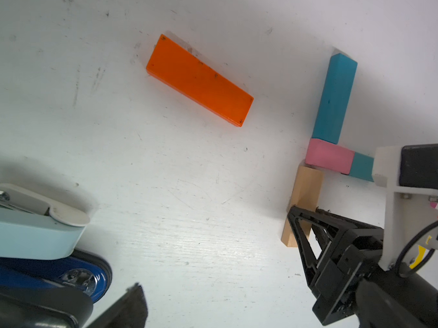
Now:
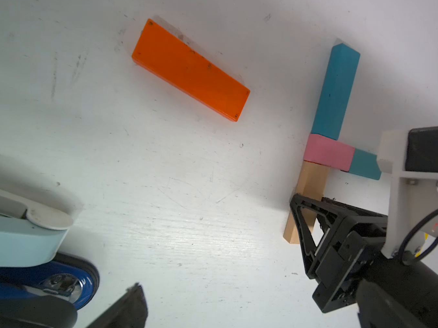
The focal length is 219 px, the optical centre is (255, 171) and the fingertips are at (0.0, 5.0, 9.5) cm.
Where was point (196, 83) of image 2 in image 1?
[203, 91]
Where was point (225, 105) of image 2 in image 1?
[230, 112]
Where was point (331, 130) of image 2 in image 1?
[331, 135]
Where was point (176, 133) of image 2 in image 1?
[185, 137]
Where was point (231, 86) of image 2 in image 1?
[235, 94]
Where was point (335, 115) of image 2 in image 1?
[334, 121]
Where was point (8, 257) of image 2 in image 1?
[33, 249]
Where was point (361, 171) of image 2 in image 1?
[361, 175]
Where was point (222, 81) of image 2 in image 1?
[228, 89]
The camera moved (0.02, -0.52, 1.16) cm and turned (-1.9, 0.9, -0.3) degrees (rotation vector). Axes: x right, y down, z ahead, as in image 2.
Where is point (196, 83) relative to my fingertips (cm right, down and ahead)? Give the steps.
Same point in image 1: (203, 91)
Lens distortion: small
Without the rotation = (203, 91) rotated by (1.9, -0.9, 0.3) degrees = (199, 82)
Shift in x = 199 − 196 = 3 px, too small to triangulate
Depth by eye ≈ 17.4 cm
Right of the camera ≈ -4.7 cm
Down from the camera ≈ -6.6 cm
Offset = (right, down, depth) − fingertips = (-4.7, -6.6, 17.4) − (0.0, 5.0, 9.5) = (-4.7, -11.6, 7.9) cm
Would closing now pinch that exact spot? no
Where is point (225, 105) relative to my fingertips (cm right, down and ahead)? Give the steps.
Same point in image 1: (230, 112)
Lens distortion: small
Without the rotation = (230, 112) rotated by (1.9, -0.9, 0.3) degrees = (227, 104)
Shift in x = 227 − 225 = 2 px, too small to triangulate
Depth by eye ≈ 18.8 cm
Right of the camera ≈ -2.6 cm
Down from the camera ≈ -5.3 cm
Offset = (right, down, depth) − fingertips = (-2.6, -5.3, 18.8) − (0.0, 5.0, 9.5) = (-2.6, -10.3, 9.3) cm
Would closing now pinch that exact spot? no
